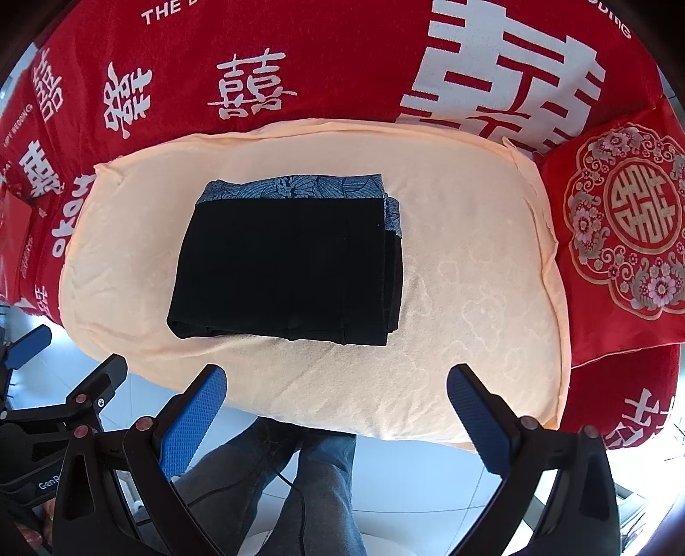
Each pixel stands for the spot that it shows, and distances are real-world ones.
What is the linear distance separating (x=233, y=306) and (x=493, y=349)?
1.100 feet

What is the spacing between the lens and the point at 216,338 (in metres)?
0.348

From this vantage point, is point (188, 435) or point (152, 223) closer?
point (188, 435)

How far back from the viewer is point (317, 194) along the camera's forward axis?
29.2cm

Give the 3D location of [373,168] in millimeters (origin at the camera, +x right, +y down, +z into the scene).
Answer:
(60, -192, 382)

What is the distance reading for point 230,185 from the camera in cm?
30.9

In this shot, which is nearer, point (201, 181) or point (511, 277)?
point (511, 277)

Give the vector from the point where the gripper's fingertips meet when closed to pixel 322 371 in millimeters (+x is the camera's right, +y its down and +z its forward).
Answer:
(-18, 70, 201)

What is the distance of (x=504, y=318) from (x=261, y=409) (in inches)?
14.58

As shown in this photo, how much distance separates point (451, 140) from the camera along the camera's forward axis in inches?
14.94

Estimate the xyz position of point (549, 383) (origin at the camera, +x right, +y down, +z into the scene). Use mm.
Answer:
(327, 145, 283)

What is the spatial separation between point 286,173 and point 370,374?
0.338 meters

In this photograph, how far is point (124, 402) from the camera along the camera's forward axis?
0.886 meters

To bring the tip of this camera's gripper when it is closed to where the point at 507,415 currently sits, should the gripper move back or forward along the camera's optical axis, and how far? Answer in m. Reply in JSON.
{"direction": "back", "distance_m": 0.062}

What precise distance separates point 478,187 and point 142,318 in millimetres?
614

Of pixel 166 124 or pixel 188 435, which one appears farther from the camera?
pixel 166 124

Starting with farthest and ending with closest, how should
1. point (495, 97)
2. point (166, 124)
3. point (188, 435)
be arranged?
point (166, 124), point (495, 97), point (188, 435)

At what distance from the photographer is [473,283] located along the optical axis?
12.71 inches

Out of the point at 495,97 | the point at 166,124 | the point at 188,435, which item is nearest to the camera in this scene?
the point at 188,435

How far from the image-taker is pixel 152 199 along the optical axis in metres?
0.423

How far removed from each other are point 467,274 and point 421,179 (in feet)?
0.537

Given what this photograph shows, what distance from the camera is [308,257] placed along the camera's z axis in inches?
10.95

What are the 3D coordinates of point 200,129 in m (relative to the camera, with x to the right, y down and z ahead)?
(-0.287, -0.340, 0.425)

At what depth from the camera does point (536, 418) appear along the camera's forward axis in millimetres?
283

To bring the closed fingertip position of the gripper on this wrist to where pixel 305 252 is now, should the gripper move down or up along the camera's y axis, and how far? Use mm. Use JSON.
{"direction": "up", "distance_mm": 76}

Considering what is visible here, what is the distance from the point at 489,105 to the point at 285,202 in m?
0.365

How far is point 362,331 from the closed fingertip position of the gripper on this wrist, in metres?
0.128
